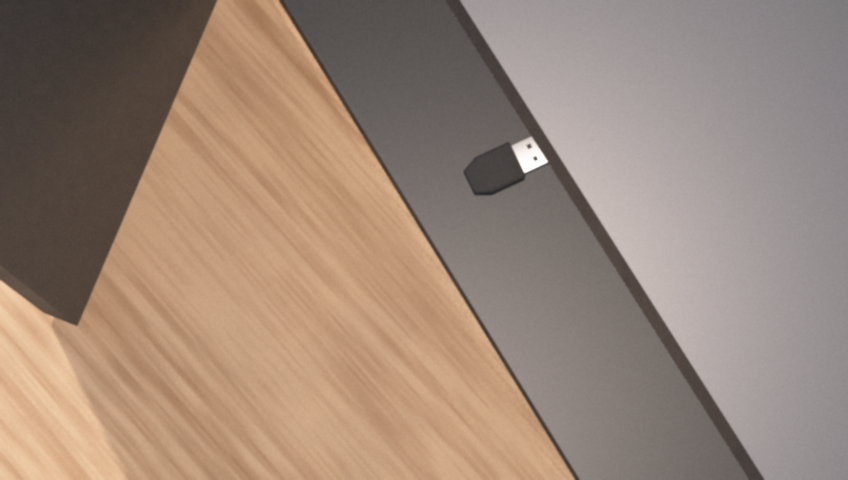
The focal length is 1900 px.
the USB stick at 503,166 distance from viewpoint - 71.8 cm
depth reading for pixel 623,294 - 71.8 cm
depth separation pixel 812,46 to pixel 533,337 - 30.0 cm
range the USB stick at 503,166 to pixel 812,46 - 30.9 cm
pixel 119,28 distance to camera - 62.0 cm
far object pixel 13,160 vs pixel 404,98 - pixel 404,98
depth of pixel 351,16 - 73.6 cm
